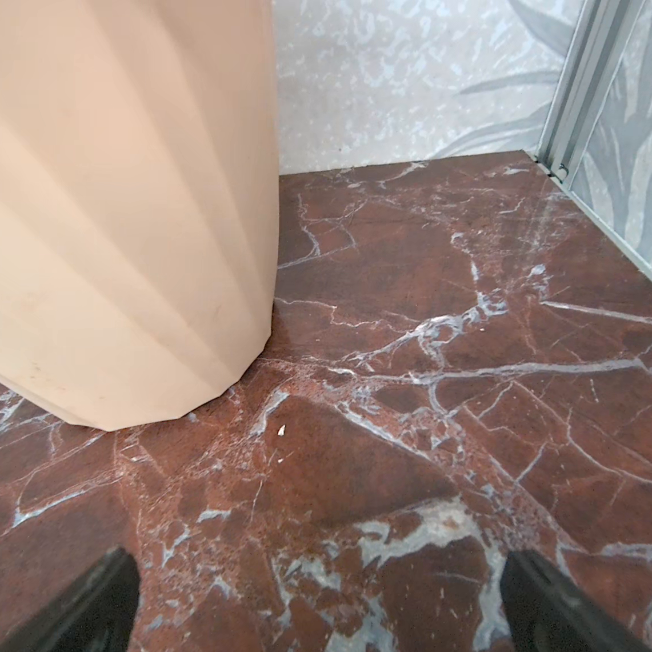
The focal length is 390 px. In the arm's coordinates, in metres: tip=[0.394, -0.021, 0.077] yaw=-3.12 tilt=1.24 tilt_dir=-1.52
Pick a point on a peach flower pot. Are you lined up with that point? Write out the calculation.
Peach flower pot: pixel (20, 206)
Where the gripper would land, going straight down: (336, 628)
Offset right in the picture ≈ -0.076 m
Offset up in the picture ≈ 0.066 m
Picture right, in the arm's axes = (cos(yaw), sin(yaw)) = (cos(-3.12), sin(-3.12)) = (-1.000, -0.022)
Picture up, in the arm's axes = (-sin(yaw), cos(yaw)) = (0.022, -1.000)
Move = offset right * picture right + offset up * picture up = -0.076 * (-1.000, -0.022) + 0.066 * (0.022, -1.000) = (0.077, -0.064) m
New position = tip + move = (0.394, -0.021) + (0.077, -0.064) = (0.471, -0.085) m
Length of the move = sqrt(0.077^2 + (-0.064)^2) = 0.100 m
Lined up (within 0.02 m)? 0.100 >= 0.02, so no
